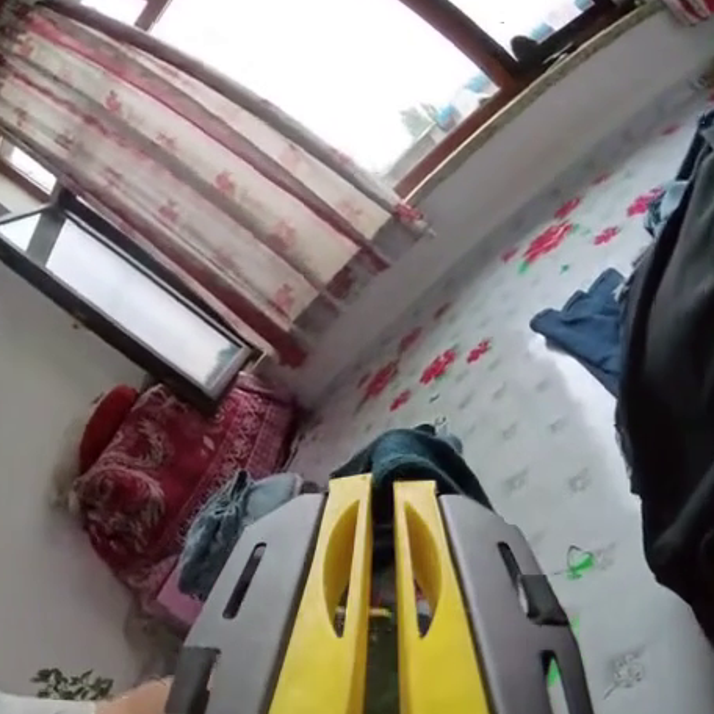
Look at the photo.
Operator: How far does the camera sit from the point at <501, 185>?
A. 3.61 m B. 2.13 m
Robot: B.
Operator: What's the distance to the point at <3, 633> from the camera position?
A. 3.07 m B. 1.45 m
Robot: B.
Operator: What depth would a depth sensor at the camera report for the point at <147, 548>?
A. 1.87 m B. 3.00 m C. 1.17 m
Robot: A.
